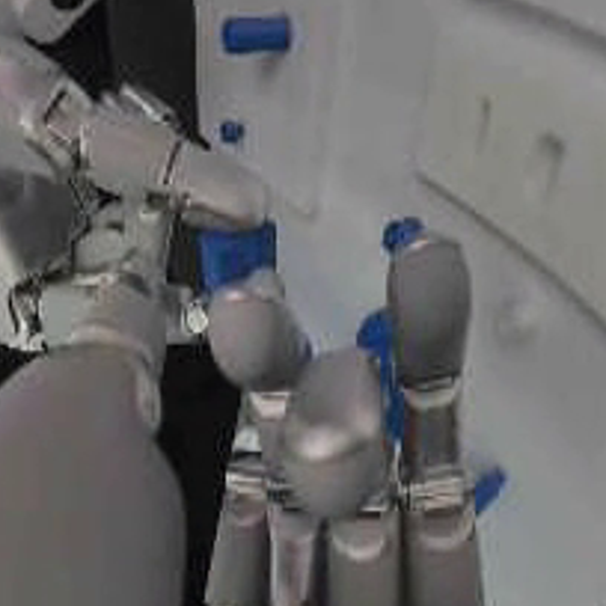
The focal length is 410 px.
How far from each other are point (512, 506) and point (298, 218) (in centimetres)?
16.5

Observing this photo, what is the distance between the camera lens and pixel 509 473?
0.538 feet

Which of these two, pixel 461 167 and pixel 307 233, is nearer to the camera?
pixel 461 167

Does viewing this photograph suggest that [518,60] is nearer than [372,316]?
Yes

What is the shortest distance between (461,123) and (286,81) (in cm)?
10.3

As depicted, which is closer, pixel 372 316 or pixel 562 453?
pixel 562 453

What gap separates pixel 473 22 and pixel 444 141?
3.8 centimetres

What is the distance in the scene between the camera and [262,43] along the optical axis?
0.194 m

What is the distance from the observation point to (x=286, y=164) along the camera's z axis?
235mm

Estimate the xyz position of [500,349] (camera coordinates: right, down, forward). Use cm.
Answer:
(8.1, 1.2, 15.9)

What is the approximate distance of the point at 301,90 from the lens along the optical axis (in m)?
0.210

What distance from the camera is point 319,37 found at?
0.192 meters

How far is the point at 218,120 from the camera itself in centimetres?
27.2

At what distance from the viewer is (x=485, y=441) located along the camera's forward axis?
17.1cm

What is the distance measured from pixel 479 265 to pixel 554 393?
0.048 metres

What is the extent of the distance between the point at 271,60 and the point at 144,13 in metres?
0.202

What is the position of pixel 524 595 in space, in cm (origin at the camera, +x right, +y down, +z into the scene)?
(11.2, 10.2, 16.2)

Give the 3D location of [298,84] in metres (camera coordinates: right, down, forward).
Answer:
(0.001, -0.093, 0.210)

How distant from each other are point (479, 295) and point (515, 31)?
8.1 cm

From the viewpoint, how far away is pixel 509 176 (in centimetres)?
14.0

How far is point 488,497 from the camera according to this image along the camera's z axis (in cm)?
16.6
